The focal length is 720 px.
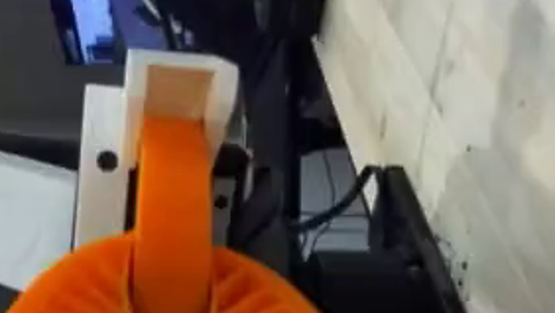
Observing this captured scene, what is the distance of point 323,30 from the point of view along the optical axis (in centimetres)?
74.9

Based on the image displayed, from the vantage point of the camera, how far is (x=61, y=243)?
0.951 feet

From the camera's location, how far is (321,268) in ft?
1.38

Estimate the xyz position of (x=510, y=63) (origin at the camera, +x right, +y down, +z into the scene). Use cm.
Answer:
(10.6, -4.2, 36.4)

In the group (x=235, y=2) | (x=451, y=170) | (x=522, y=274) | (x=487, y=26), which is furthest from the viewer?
(x=235, y=2)

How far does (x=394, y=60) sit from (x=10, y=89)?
9.638 ft

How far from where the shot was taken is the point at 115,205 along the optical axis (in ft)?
0.87

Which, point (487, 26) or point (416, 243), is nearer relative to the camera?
point (487, 26)

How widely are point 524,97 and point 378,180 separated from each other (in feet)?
0.56

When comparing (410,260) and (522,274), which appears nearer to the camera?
(522,274)

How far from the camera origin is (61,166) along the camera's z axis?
0.34 m

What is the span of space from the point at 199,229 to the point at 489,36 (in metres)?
0.26

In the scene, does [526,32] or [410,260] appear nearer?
[526,32]

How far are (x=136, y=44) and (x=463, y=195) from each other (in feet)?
4.79

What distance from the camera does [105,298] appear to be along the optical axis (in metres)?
0.16

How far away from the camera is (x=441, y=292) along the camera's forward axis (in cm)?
40.5

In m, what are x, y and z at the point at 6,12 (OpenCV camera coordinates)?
(-1.160, -0.626, 3.017)

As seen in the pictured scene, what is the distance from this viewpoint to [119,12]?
165.9 cm

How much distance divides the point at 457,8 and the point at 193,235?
0.29 meters

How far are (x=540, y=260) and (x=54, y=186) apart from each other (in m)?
0.21

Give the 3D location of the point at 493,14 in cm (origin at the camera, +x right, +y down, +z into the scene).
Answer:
(10.3, -6.9, 38.6)

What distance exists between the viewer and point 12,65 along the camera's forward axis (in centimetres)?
312.1

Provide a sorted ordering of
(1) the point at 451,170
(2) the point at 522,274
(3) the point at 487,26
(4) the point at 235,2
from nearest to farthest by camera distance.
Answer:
(2) the point at 522,274 → (3) the point at 487,26 → (1) the point at 451,170 → (4) the point at 235,2
